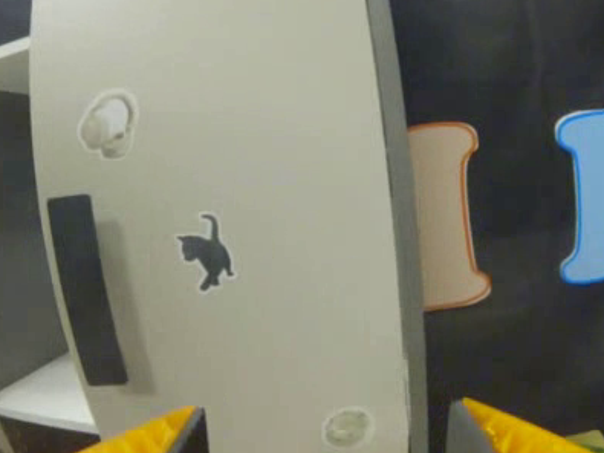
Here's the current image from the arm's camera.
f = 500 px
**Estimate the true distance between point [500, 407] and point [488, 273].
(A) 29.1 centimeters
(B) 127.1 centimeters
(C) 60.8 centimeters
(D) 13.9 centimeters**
A

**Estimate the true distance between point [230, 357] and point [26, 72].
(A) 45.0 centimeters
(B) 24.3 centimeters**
A

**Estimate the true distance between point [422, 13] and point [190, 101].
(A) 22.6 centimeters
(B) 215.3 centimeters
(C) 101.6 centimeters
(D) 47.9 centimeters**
D

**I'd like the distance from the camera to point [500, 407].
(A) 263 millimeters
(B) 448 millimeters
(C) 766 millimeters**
C

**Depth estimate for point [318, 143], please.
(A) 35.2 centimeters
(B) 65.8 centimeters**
A

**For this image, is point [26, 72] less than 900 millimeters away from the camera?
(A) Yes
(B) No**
A

